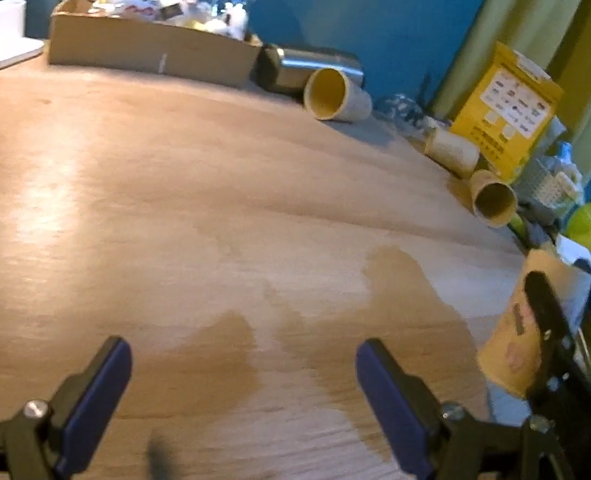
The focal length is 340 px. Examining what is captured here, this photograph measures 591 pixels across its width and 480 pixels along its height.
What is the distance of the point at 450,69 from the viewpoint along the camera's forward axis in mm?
600

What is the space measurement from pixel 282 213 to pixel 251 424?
15.4 centimetres

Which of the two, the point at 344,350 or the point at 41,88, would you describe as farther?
the point at 41,88

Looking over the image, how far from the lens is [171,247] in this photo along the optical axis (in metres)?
0.180

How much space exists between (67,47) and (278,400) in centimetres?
40.7

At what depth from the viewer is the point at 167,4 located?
29.2cm

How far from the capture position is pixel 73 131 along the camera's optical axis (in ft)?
0.694

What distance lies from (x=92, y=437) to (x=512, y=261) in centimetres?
51.4

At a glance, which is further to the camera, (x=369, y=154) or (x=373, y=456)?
(x=369, y=154)

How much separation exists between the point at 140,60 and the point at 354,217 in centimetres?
30.0

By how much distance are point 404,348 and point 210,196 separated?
170 millimetres

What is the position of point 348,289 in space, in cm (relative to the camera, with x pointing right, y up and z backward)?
(3.6, -3.3, -22.3)

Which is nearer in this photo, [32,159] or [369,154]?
[32,159]

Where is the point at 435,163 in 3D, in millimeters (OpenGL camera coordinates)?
(244, 131, -531)

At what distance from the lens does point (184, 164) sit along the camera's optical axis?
23.8cm

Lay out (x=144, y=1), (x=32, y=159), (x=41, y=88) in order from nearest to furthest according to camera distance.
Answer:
(x=32, y=159), (x=41, y=88), (x=144, y=1)

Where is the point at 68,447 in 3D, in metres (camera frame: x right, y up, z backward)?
(-0.050, -0.048, -0.052)

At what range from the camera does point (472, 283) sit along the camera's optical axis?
0.314m

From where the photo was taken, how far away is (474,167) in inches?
21.64

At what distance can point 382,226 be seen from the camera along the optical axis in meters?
0.300

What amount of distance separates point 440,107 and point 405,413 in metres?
0.743

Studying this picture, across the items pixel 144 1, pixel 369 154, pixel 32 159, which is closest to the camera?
pixel 32 159

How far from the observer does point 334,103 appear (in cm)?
43.6
